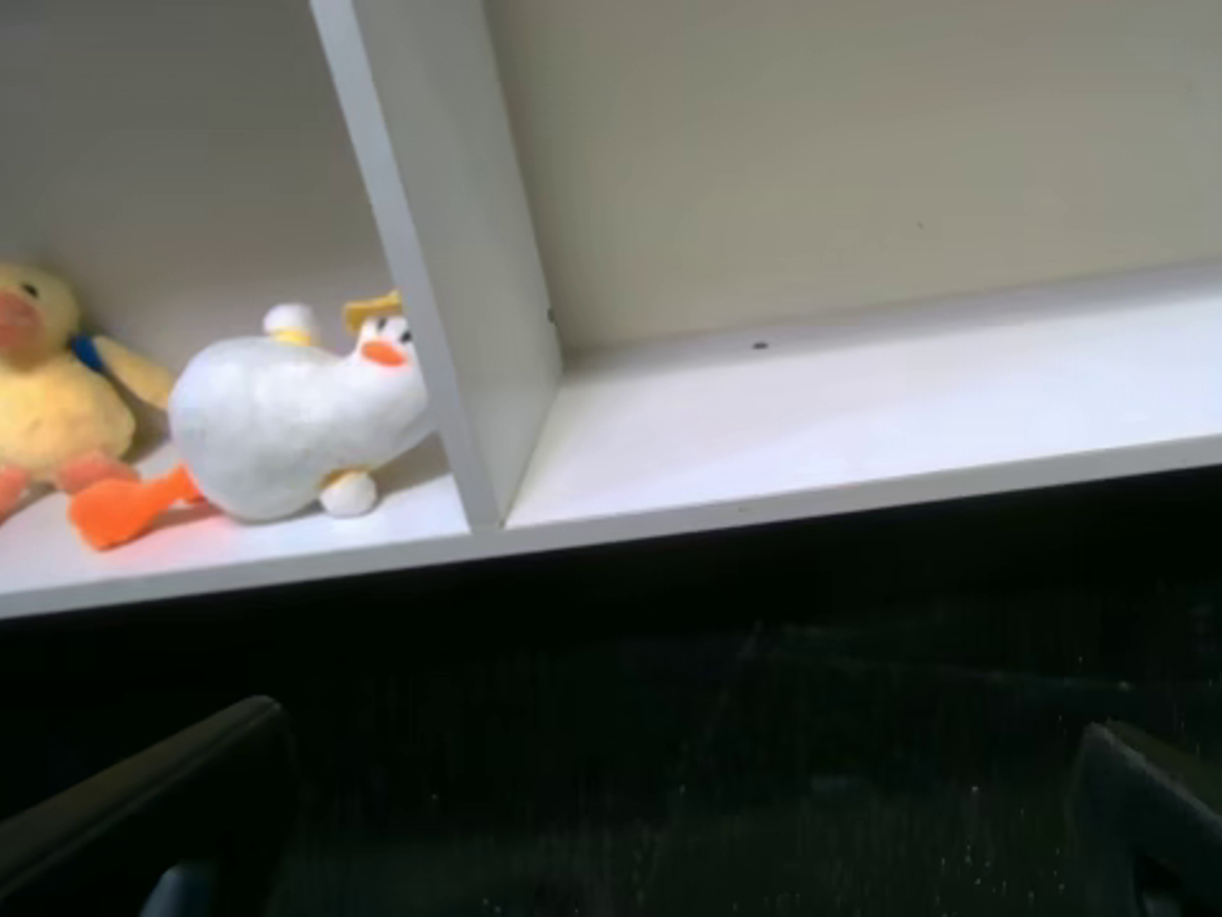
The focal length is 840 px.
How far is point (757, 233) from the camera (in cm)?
46.5
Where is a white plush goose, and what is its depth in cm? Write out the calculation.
Location: (278, 434)
Edges: (233, 339), (257, 521)
Span in pixels = √((257 − 233)² + (521 − 339)²) = 184 px
Real span ≈ 7.5 cm
Distance = focal length × real span / span in pixels = 840 × 7.5 / 184 = 34.2 cm
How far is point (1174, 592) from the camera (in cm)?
37.2
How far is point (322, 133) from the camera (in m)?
0.406
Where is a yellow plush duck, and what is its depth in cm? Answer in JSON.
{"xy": [19, 393], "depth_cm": 39.6}
